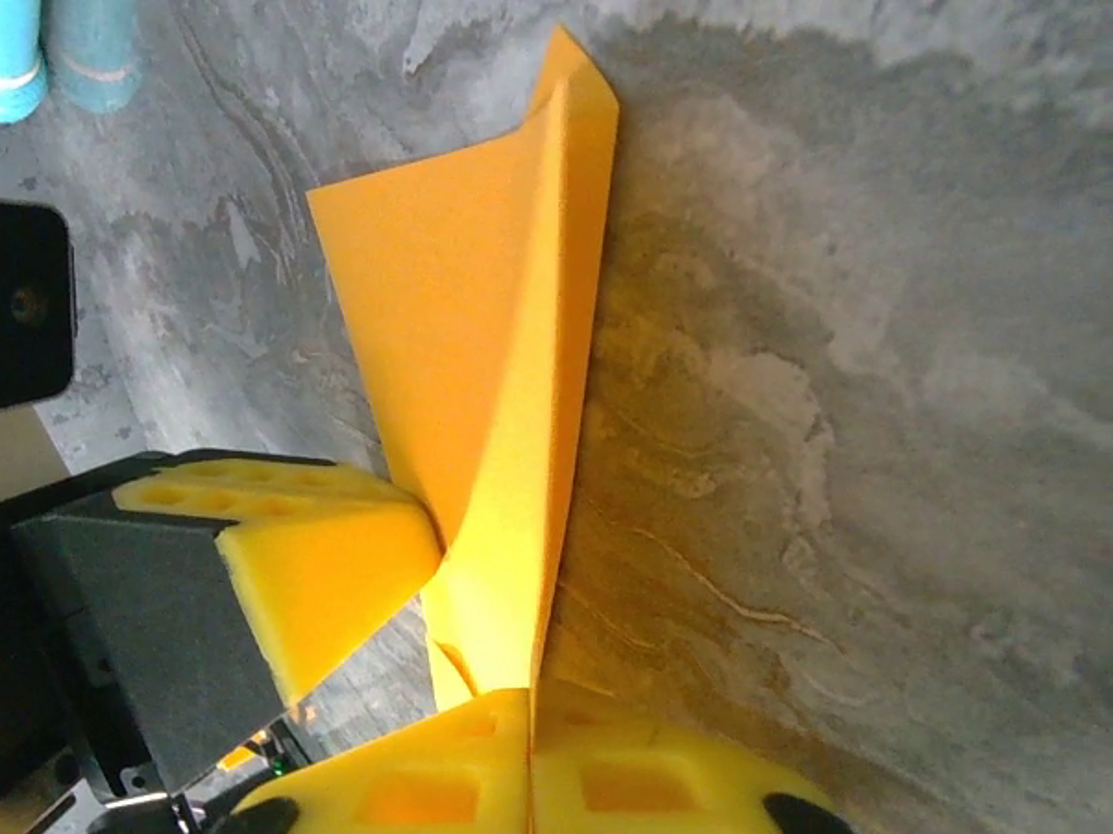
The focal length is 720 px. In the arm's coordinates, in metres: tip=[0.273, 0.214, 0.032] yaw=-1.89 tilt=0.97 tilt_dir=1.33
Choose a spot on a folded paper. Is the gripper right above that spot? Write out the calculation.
Folded paper: at (487, 315)
Where the gripper would land: (638, 655)
Error right in the picture ≈ -0.030 m
Error up in the picture ≈ 0.044 m
Picture right, in the arm's axes = (cos(yaw), sin(yaw)) = (cos(-1.89), sin(-1.89)) = (-0.314, -0.949)
Picture up, in the arm's axes = (-sin(yaw), cos(yaw)) = (0.949, -0.314)
Move = error right · picture right + error up · picture up = -0.030 · (-0.314, -0.949) + 0.044 · (0.949, -0.314) = (0.051, 0.015) m
Goal = tip + move = (0.273, 0.214) + (0.051, 0.015) = (0.324, 0.229) m
Distance to move = √(0.051² + 0.015²) = 0.053 m
Lined up (within 0.02 m)? 0.053 ≥ 0.02, so no
